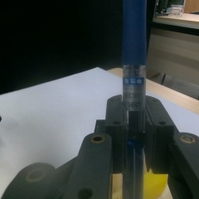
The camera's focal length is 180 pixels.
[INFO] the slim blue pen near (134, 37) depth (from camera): 8.4cm.
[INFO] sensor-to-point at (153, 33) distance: 170.5cm.
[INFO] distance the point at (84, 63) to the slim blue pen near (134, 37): 77.0cm.
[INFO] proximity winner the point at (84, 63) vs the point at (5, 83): The point at (5, 83).
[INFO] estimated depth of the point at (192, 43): 143.4cm.
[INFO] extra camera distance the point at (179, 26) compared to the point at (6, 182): 84.8cm.
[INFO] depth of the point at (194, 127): 35.9cm.
